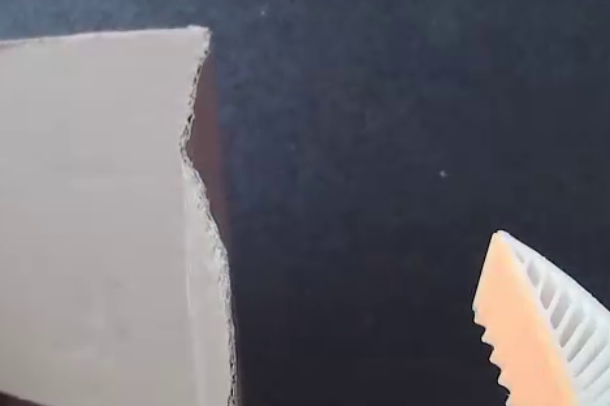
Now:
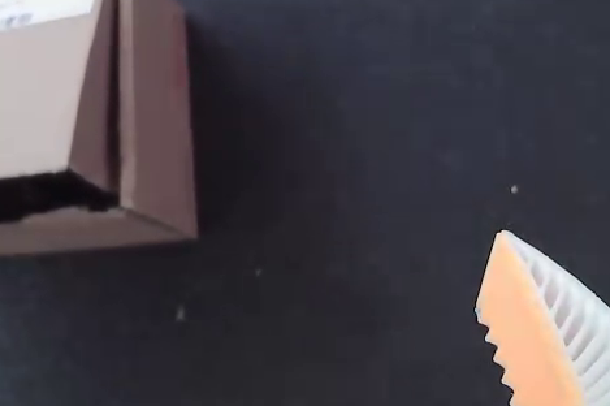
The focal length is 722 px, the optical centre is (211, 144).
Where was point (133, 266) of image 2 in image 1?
out of view
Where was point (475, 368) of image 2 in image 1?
out of view
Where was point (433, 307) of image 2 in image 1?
out of view
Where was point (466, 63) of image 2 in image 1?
out of view
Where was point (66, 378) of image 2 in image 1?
out of view
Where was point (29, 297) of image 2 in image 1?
out of view
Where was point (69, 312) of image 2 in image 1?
out of view
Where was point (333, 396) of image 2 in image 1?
out of view
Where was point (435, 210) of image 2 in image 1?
out of view
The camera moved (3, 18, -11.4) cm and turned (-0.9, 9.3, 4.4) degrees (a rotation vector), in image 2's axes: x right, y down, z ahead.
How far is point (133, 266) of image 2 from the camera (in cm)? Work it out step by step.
Match in image 1: out of view, so can't triangulate
Depth by eye ≈ 36.4 cm
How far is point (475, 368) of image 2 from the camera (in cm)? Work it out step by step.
Match in image 1: out of view, so can't triangulate
Depth by eye ≈ 30.3 cm
